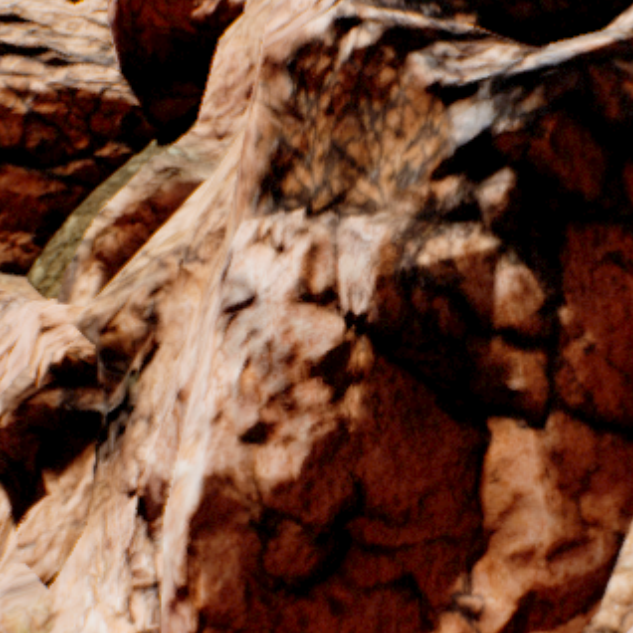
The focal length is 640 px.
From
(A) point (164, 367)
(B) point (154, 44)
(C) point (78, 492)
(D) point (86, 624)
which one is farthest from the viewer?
(B) point (154, 44)

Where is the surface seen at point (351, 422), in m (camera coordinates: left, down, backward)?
(-0.50, 1.47, -8.49)

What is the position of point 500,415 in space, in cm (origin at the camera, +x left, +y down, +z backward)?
(-247, 134, -822)

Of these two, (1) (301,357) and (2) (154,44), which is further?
(2) (154,44)

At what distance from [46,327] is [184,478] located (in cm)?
1197

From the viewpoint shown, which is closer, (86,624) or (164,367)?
(86,624)

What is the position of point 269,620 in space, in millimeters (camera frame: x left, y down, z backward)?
(596, 4027, -8159)

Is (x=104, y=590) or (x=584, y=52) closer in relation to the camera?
(x=584, y=52)

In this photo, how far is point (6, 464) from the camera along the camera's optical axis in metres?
19.2

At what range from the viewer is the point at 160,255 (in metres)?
17.3

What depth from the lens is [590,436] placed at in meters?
7.93

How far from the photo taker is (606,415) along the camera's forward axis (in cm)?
796

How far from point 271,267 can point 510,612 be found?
19.6ft

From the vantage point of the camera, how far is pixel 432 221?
8904 mm

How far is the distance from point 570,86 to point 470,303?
10.1ft

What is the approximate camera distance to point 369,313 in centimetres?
855

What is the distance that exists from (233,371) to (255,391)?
50 cm

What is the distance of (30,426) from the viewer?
17.9 meters

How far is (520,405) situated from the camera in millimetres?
8059

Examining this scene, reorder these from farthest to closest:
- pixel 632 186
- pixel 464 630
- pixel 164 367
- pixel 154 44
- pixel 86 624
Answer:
pixel 154 44 → pixel 164 367 → pixel 86 624 → pixel 632 186 → pixel 464 630

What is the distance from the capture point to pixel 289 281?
9.41 m

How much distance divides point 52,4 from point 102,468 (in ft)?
84.2

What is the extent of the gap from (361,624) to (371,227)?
220 inches
